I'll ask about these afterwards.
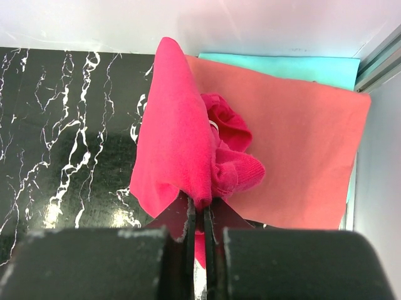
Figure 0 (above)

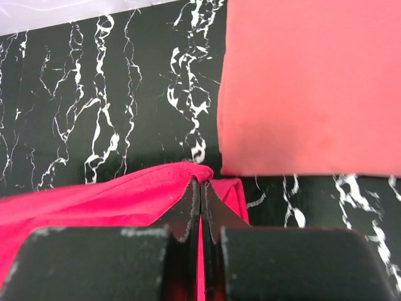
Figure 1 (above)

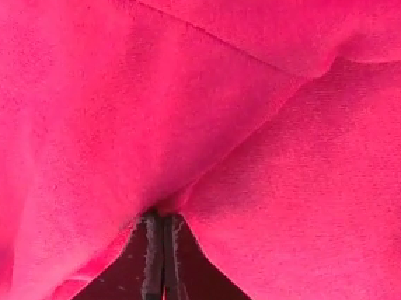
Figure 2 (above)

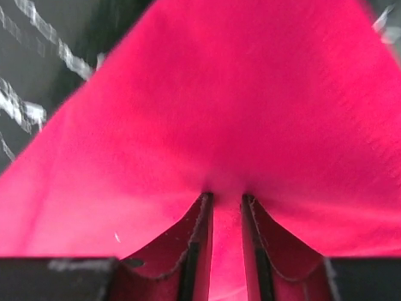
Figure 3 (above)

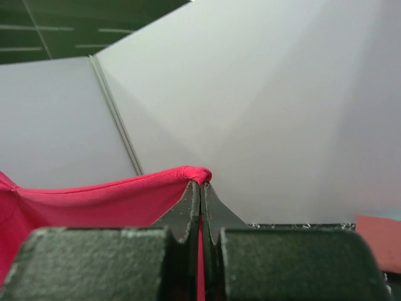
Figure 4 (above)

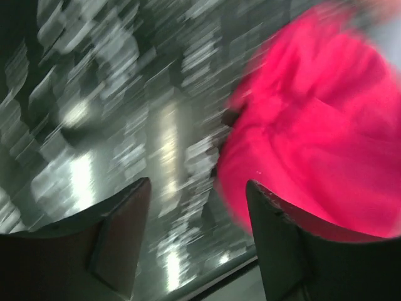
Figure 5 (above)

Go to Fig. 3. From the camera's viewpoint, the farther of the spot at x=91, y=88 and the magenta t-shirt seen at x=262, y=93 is the spot at x=91, y=88.
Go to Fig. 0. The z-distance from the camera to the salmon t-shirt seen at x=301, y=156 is 31.4 centimeters.
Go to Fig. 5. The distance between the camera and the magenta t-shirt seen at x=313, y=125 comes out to 34.8 centimeters.
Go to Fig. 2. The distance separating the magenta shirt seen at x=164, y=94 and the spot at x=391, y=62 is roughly 4.9 centimeters.
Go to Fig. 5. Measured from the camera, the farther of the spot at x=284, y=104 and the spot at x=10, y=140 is the spot at x=284, y=104.
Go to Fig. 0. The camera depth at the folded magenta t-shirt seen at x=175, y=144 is 12.6 centimeters.
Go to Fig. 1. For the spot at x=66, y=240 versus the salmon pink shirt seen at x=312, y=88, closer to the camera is the spot at x=66, y=240.
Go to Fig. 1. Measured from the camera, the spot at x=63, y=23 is 35.3 centimeters away.
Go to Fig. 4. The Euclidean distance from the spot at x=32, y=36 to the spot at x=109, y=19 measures 96.1 centimeters.
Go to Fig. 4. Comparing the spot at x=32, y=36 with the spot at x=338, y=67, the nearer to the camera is the spot at x=338, y=67.
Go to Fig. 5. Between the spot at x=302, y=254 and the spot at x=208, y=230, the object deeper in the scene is the spot at x=208, y=230.
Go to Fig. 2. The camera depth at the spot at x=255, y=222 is 14.7 centimeters.
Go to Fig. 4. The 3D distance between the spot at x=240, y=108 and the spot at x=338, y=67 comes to 34.0 centimeters.
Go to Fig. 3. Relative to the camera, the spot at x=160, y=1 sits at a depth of 11.6 centimeters.
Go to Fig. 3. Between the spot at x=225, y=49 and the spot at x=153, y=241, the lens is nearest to the spot at x=153, y=241.
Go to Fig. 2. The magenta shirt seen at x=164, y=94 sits 12.5 centimeters from the camera.
